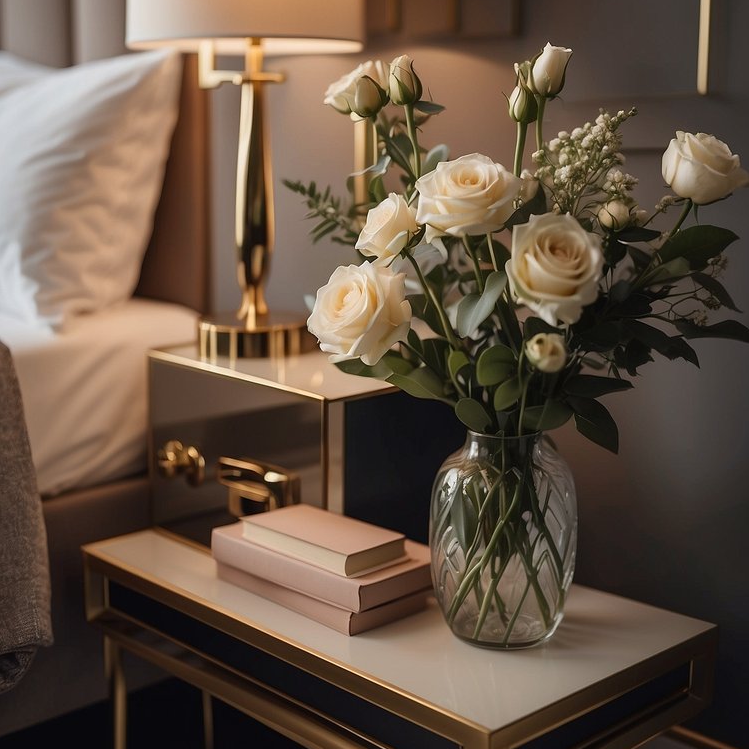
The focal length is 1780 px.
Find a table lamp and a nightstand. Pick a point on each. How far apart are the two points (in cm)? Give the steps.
Table lamp: pixel (251, 1), depth ≈ 217.3 cm
Nightstand: pixel (287, 441), depth ≈ 205.3 cm
Difference in the image plane ≈ 52.8 cm
Depth difference = 217.3 - 205.3 = 12.0 cm
Total distance = √(difference in the image plane² + depth difference²) = √(52.8² + 12.0²) = 54.1 cm
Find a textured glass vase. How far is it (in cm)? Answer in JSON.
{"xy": [502, 539], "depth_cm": 172.7}
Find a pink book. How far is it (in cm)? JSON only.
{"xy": [323, 577], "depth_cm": 183.7}
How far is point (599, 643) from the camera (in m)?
1.804
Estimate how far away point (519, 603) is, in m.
1.751
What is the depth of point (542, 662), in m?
1.753
